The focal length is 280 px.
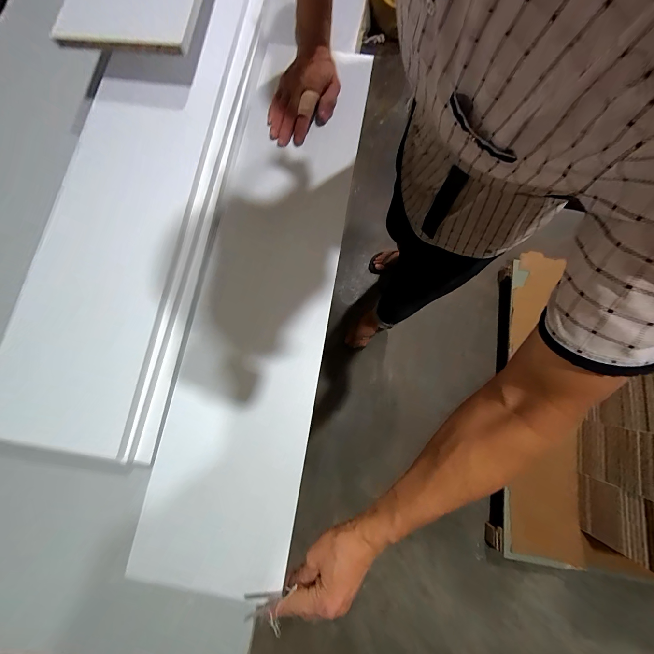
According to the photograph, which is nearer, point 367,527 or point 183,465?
point 367,527

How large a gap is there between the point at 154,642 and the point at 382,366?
1.150 meters

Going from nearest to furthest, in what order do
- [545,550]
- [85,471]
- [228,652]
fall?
[228,652], [85,471], [545,550]

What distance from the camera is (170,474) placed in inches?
14.60

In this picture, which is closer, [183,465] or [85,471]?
[183,465]

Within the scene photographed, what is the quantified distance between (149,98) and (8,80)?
0.392 meters

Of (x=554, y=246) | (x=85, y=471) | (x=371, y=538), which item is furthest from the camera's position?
(x=554, y=246)

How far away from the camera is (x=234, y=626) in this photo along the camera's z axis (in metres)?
0.345

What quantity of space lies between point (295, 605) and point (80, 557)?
12.28 inches

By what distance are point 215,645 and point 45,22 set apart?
128.9 cm

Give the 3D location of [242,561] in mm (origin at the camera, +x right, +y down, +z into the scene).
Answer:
(-108, 299, 355)

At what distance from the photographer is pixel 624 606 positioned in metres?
1.156

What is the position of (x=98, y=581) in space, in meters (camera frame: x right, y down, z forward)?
(-0.312, 0.347, 0.380)

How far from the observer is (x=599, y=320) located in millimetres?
180

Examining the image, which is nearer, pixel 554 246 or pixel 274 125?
pixel 274 125

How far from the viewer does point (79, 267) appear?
18.76 inches

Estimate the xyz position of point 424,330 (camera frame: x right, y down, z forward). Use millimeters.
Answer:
(489, 16, 1401)

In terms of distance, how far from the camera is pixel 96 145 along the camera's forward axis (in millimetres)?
471

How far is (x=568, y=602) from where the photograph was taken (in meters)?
1.191

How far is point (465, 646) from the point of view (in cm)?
111.8

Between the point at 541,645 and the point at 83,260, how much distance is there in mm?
2077

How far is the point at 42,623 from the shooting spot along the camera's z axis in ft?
1.150

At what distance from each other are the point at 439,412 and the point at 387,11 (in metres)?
2.202
